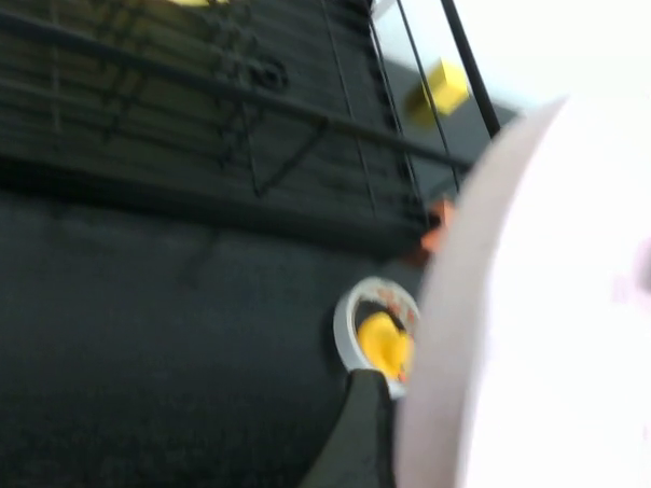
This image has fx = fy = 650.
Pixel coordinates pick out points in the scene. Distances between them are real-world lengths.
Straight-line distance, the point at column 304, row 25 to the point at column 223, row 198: 30.4 centimetres.
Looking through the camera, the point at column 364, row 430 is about 8.8 centimetres away.
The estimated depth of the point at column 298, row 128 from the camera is 62.4 centimetres.
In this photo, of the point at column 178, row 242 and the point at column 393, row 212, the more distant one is the point at column 393, row 212.
